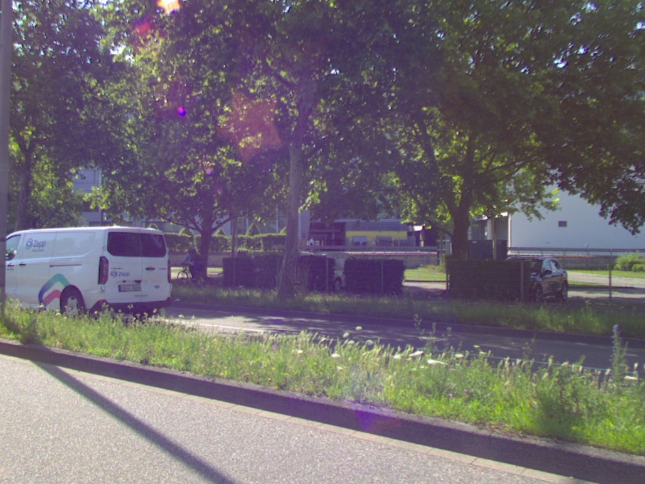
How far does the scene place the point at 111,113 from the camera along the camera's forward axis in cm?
2962

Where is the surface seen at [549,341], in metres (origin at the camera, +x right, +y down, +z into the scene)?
(3.99, 1.71, 11.89)

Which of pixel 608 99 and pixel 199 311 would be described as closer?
pixel 199 311

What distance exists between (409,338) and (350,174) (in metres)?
14.1

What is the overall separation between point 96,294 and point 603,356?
28.0ft

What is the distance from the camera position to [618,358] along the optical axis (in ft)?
31.7

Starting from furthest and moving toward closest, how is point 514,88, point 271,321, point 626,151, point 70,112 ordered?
point 70,112 > point 626,151 > point 514,88 > point 271,321

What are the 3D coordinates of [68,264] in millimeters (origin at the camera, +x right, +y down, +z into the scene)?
(-4957, 442, 11700)

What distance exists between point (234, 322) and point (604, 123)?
49.9 ft

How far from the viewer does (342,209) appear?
84.3 feet

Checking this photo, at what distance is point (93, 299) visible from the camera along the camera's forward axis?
11.2m

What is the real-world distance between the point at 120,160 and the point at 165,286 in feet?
57.0

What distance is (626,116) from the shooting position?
20.1 meters

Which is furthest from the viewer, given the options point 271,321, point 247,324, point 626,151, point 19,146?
point 19,146

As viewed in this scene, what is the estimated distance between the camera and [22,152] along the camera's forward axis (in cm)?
3105

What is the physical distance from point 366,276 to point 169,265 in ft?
46.5

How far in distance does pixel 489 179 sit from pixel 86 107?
1579cm

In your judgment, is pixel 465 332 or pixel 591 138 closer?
pixel 465 332

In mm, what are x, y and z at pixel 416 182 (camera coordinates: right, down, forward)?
(3048, -1939, 21520)

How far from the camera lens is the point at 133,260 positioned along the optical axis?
10.8 metres

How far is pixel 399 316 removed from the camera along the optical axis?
13867mm

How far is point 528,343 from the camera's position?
11638 millimetres

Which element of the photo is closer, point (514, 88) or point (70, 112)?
point (514, 88)
